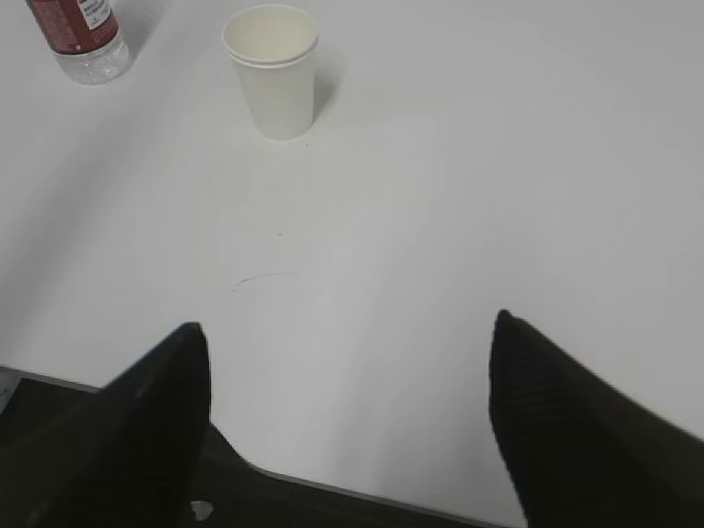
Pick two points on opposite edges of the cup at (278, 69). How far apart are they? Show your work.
Physical size ≈ 6.1 cm
Endpoints: (241, 84), (315, 55)
Size in the image = √((315 - 241)² + (84 - 55)²) = 79 px
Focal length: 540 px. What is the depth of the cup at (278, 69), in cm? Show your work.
Distance = focal length · physical size / size in the image = 540 · 6.1 / 79 = 41.7 cm
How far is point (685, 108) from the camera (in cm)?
49.3
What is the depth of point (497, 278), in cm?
39.2
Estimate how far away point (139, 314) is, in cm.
37.7
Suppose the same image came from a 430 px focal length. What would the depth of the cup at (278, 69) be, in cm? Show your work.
Distance = focal length · physical size / size in the image = 430 · 6.1 / 79 = 33.2 cm
